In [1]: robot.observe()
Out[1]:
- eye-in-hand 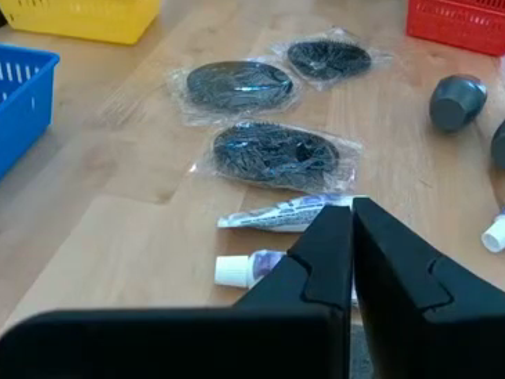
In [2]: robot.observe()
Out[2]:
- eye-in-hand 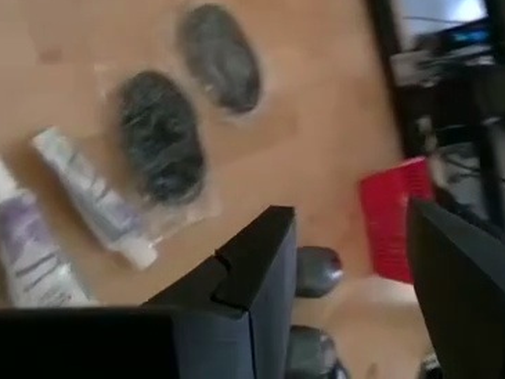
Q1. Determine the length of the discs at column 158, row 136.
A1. around 0.095 metres

